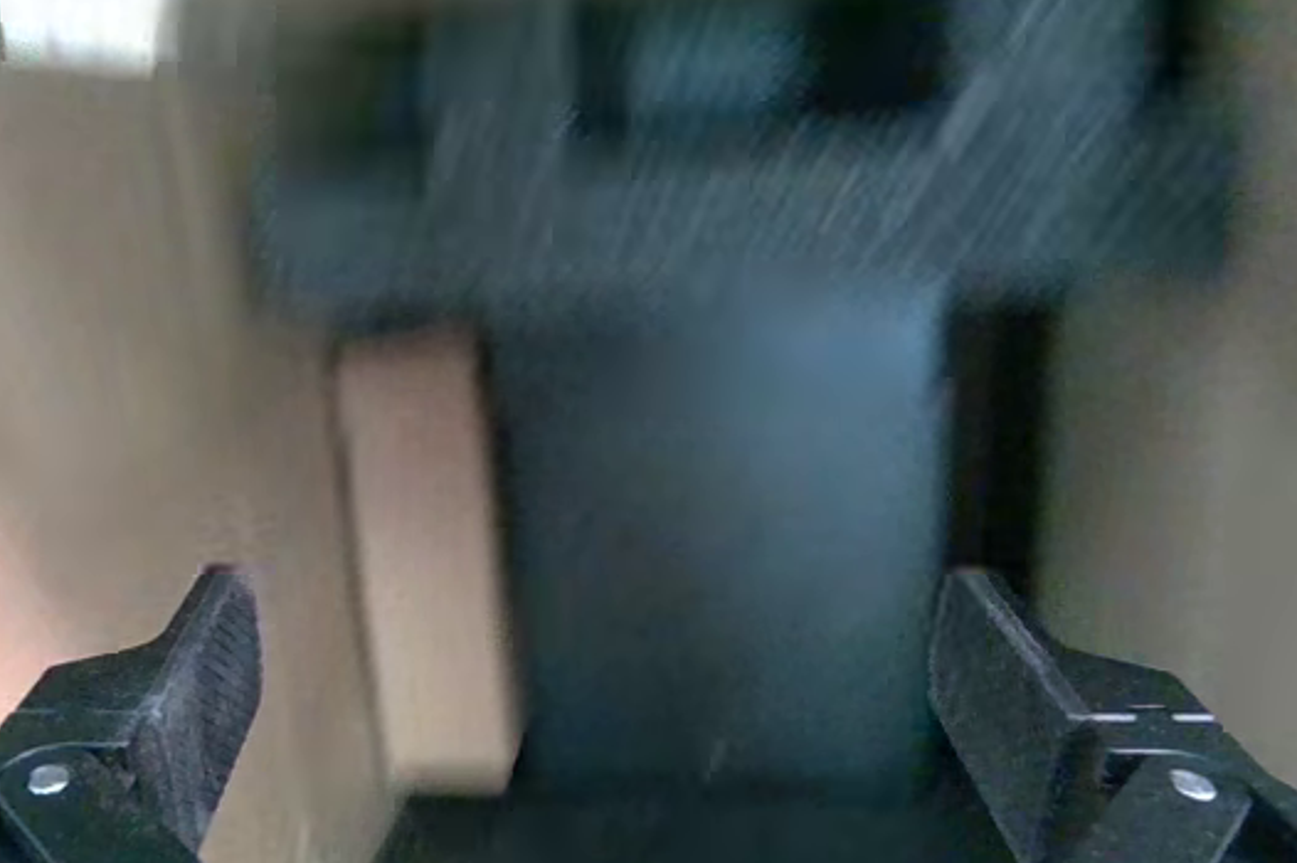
**Question:** What gripper opening do I need for the small box at pixel x=427, y=560? In mm, please. Use a full sentence.
**Answer:** Side to side, the width of the small box at pixel x=427, y=560 is about 61 millimeters.

**Question:** Depth estimate for the small box at pixel x=427, y=560, please. In mm, please. Use a full sentence.
**Answer:** The camera is separated from the small box at pixel x=427, y=560 by 424 millimeters.

